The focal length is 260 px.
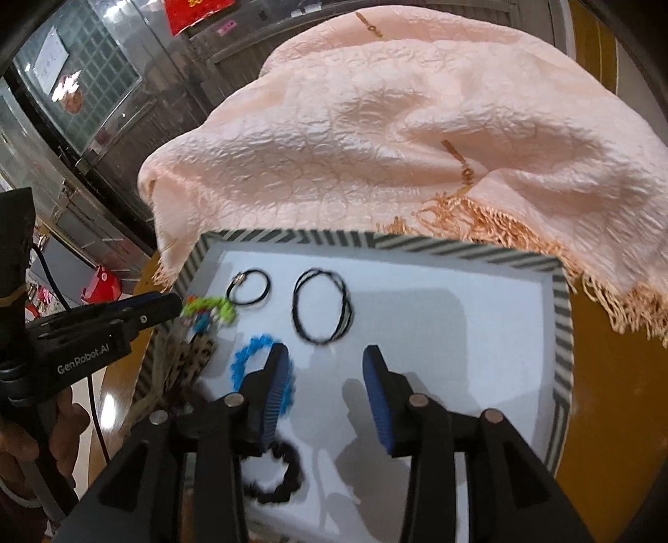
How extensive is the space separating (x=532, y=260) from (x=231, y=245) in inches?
10.92

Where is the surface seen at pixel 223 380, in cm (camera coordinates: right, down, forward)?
(-8.7, 8.3, 20.1)

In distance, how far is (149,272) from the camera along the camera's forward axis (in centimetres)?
34.3

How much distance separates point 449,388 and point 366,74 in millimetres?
299

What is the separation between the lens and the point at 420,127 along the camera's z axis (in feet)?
0.602

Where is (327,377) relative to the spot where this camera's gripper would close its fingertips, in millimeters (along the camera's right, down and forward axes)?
(2, 30, 47)

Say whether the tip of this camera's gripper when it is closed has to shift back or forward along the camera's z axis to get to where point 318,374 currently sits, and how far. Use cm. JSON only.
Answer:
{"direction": "forward", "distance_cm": 5.0}

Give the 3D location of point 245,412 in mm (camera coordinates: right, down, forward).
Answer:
(-26, 42, 76)

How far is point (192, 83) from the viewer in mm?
406

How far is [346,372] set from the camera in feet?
0.570

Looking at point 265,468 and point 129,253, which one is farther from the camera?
point 129,253

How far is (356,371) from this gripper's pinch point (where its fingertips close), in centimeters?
5.4

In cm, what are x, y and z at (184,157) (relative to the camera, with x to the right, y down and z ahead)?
(-17.0, -15.7, 25.2)

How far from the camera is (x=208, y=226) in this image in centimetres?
29.5

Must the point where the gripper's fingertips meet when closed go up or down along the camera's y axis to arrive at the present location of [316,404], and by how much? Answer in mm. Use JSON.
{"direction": "down", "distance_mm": 49}

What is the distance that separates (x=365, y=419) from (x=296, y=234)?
0.500ft

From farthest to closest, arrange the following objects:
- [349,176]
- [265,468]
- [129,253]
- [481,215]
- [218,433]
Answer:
1. [129,253]
2. [349,176]
3. [481,215]
4. [265,468]
5. [218,433]

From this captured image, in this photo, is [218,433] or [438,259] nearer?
[218,433]

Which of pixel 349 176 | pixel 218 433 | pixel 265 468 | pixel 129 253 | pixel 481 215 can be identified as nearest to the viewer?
pixel 218 433

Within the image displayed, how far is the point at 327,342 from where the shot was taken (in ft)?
0.620

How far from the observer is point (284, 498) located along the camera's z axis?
0.124 metres

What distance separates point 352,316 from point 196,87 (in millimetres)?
635

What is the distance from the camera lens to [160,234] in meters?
0.272

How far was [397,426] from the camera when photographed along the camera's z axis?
70mm

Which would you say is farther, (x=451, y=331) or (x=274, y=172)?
(x=274, y=172)

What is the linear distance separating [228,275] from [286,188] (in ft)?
0.374

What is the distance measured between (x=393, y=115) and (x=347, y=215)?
0.369ft
